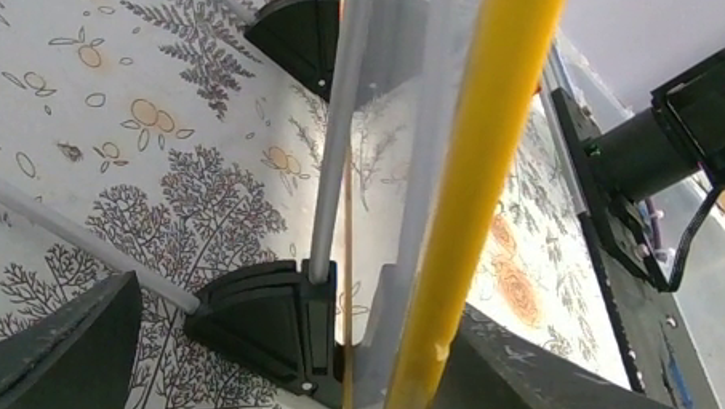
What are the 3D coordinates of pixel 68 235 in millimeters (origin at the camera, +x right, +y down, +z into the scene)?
(-74, 8, 164)

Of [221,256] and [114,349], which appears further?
[221,256]

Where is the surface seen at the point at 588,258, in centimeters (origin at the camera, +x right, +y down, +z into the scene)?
(14.9, 3.6, 48.5)

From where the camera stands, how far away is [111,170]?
0.189 m

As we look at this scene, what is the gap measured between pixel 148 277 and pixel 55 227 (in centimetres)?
2.7

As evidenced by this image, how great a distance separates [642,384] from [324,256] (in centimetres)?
32.7

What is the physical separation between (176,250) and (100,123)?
0.044 metres

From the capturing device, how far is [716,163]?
536 millimetres

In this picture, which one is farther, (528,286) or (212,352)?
(528,286)

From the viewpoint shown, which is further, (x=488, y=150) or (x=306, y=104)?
(x=306, y=104)

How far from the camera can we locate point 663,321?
1.713ft

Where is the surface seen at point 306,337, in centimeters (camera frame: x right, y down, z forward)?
(-1.6, 3.6, 18.3)

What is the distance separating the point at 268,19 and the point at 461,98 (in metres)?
0.233

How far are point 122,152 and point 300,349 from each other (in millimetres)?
77

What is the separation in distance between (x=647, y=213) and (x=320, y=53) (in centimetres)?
46.8

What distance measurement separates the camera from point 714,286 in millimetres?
734

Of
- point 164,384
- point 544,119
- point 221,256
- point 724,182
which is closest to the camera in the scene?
point 164,384

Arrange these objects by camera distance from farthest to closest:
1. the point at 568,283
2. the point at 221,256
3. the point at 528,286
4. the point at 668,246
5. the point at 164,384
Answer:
1. the point at 668,246
2. the point at 568,283
3. the point at 528,286
4. the point at 221,256
5. the point at 164,384

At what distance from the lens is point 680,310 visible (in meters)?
0.581

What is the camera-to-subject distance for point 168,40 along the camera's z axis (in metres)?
0.242

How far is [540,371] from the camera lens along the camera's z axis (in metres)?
0.094

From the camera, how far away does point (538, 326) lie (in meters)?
0.361

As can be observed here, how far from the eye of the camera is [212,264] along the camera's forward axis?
202 millimetres
